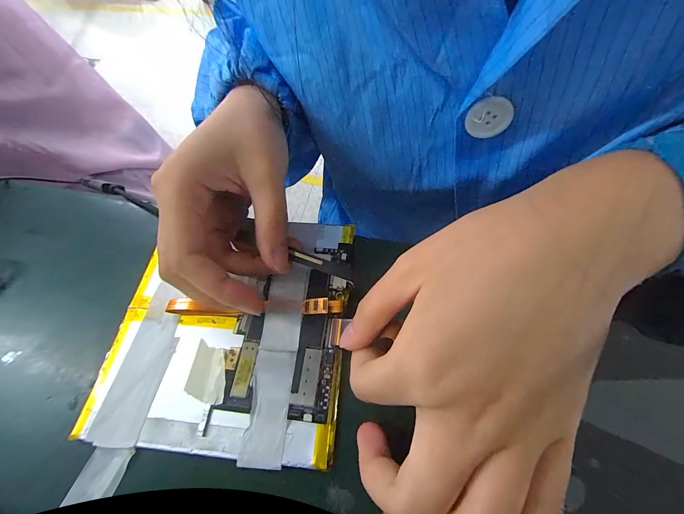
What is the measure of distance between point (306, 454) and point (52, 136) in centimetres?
58.0

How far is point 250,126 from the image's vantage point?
0.496ft

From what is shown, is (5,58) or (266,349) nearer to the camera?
(266,349)

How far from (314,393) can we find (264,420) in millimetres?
26

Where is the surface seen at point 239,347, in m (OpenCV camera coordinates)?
(-0.054, 0.047, 0.156)

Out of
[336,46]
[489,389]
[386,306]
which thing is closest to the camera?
[489,389]

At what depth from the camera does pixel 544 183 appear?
0.361 ft

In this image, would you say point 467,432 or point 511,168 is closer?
point 467,432

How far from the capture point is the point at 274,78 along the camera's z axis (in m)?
0.170

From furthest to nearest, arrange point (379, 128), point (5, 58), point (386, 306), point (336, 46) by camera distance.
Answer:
point (5, 58) > point (379, 128) > point (336, 46) > point (386, 306)

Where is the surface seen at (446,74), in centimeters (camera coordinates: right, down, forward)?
(4.8, -8.4, 13.6)

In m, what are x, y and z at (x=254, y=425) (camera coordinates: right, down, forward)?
(-0.041, 0.079, 0.138)

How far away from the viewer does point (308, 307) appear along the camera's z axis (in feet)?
0.525

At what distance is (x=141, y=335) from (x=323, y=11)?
191 mm

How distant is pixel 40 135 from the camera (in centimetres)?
42.6

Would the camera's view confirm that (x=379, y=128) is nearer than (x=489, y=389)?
No

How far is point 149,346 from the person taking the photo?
15.8cm

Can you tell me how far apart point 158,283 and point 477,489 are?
18.1 cm

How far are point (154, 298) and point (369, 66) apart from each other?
6.85 inches

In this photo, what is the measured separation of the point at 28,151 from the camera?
1.324 ft

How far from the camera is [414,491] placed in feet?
0.299

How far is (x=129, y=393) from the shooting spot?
147mm

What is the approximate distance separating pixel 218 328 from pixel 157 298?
0.044m
